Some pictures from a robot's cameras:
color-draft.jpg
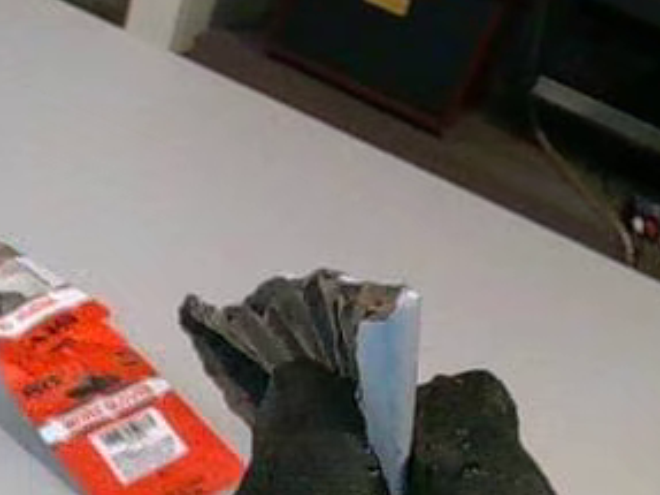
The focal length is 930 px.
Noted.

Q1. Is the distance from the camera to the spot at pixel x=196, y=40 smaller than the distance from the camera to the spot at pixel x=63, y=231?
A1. no

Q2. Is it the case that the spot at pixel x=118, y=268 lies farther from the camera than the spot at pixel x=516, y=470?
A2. yes

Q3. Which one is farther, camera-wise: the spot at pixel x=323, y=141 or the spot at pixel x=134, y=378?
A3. the spot at pixel x=323, y=141

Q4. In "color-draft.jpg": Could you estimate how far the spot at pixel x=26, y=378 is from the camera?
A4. 28.2 centimetres

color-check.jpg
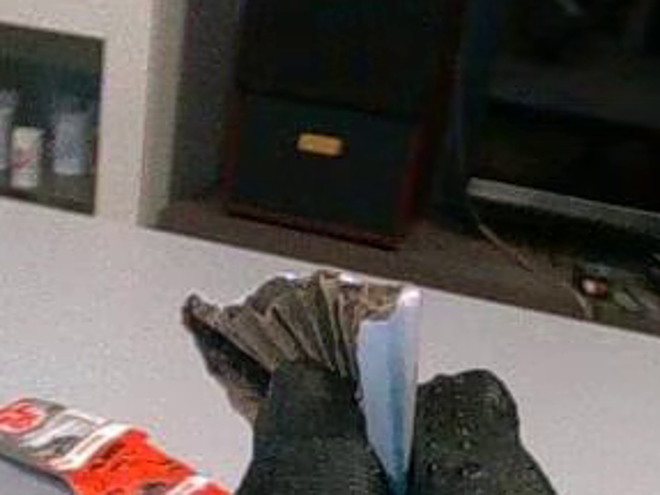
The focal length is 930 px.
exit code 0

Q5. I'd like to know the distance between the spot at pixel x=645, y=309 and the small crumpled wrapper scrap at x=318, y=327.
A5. 104.9 centimetres

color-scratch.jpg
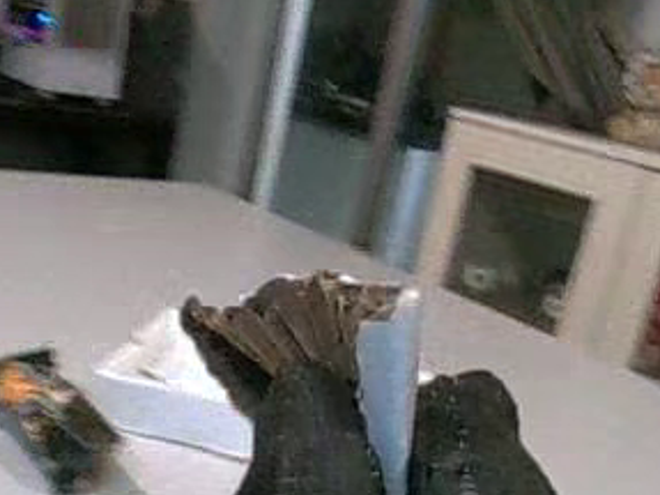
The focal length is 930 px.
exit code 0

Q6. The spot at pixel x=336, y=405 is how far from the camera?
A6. 8.4 centimetres

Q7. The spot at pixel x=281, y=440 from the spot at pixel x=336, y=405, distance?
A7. 0.9 centimetres

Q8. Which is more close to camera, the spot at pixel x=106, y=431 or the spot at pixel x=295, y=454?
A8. the spot at pixel x=295, y=454

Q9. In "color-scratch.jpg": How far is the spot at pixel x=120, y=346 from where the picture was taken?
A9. 62.3 centimetres

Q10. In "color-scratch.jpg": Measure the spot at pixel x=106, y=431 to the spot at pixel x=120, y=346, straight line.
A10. 18.0 centimetres

